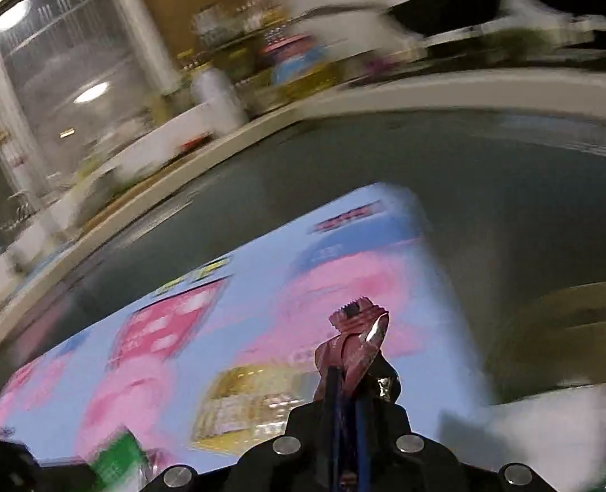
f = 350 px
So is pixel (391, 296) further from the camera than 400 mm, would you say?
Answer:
No.
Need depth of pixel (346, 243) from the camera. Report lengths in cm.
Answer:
39.2 cm.
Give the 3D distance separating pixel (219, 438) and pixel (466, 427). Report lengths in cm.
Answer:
18.9 cm.
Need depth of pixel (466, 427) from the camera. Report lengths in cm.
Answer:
16.5 cm.
